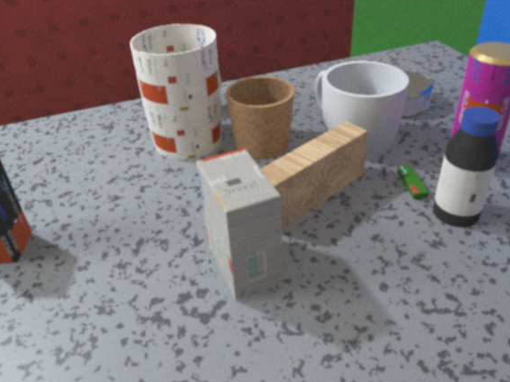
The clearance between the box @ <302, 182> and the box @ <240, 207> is 0.6 inches.
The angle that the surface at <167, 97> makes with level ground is 89 deg.
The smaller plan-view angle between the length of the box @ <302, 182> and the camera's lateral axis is 41 deg.
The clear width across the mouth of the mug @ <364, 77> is 3.4 inches.
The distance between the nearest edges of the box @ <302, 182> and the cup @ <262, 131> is 2.4 inches.
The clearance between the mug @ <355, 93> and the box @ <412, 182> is 1.3 inches.
